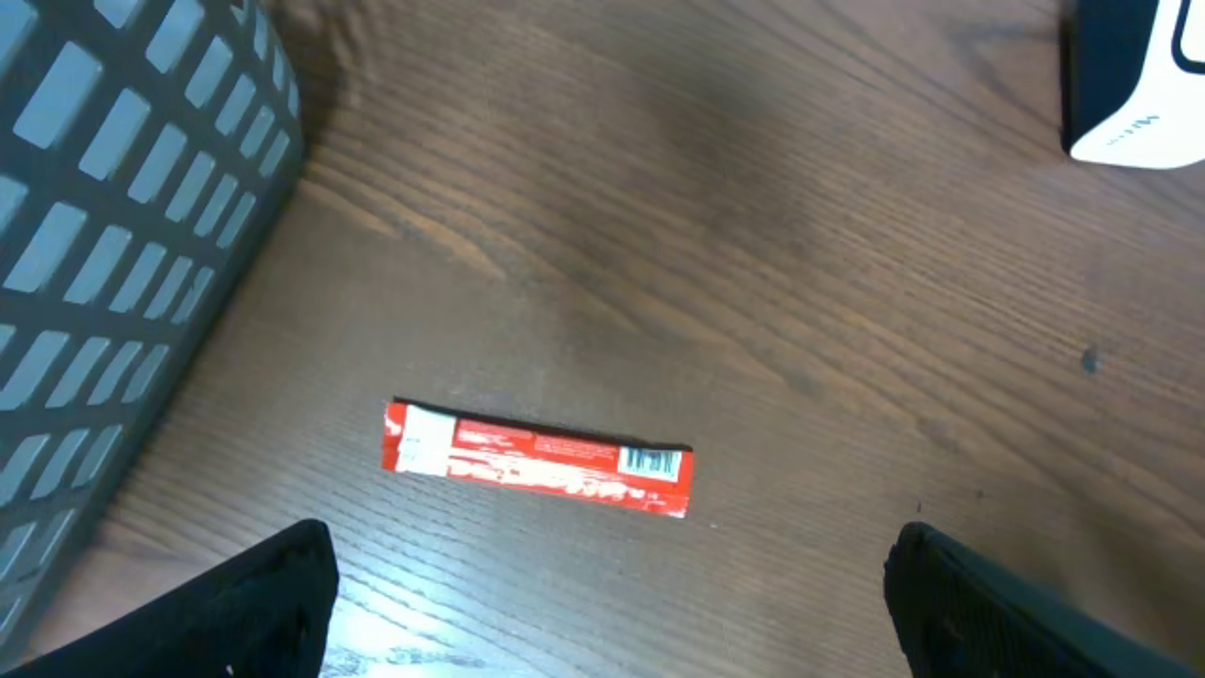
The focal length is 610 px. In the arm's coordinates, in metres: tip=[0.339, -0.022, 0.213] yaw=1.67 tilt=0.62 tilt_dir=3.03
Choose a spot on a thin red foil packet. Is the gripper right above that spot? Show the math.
Thin red foil packet: pixel (449, 443)
Where the gripper would land: (540, 471)
Offset right in the image: about -0.047 m
Offset up in the image: about 0.014 m
Image right, in the arm's axes = (cos(yaw), sin(yaw)) = (cos(1.67), sin(1.67)) = (-0.099, 0.995)
Image up, in the arm's axes = (-sin(yaw), cos(yaw)) = (-0.995, -0.099)
Move = offset right * image right + offset up * image up = -0.047 * (-0.099, 0.995) + 0.014 * (-0.995, -0.099) = (-0.009, -0.048) m
Goal = tip + move = (0.339, -0.022) + (-0.009, -0.048) = (0.330, -0.070) m
Length of the move = sqrt((-0.009)^2 + (-0.048)^2) = 0.049 m
Lined up (within 0.02 m)? 0.049 >= 0.02, so no
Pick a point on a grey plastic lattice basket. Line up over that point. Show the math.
Grey plastic lattice basket: pixel (153, 130)
Where the gripper would land: (540, 471)
Offset right in the image: about -0.131 m
Offset up in the image: about 0.114 m
Image right, in the arm's axes = (cos(yaw), sin(yaw)) = (cos(1.67), sin(1.67)) = (-0.099, 0.995)
Image up, in the arm's axes = (-sin(yaw), cos(yaw)) = (-0.995, -0.099)
Move = offset right * image right + offset up * image up = -0.131 * (-0.099, 0.995) + 0.114 * (-0.995, -0.099) = (-0.100, -0.142) m
Goal = tip + move = (0.339, -0.022) + (-0.100, -0.142) = (0.239, -0.164) m
Length of the move = sqrt((-0.100)^2 + (-0.142)^2) = 0.174 m
Lined up before moving (within 0.02 m)? 0.174 >= 0.02, so no
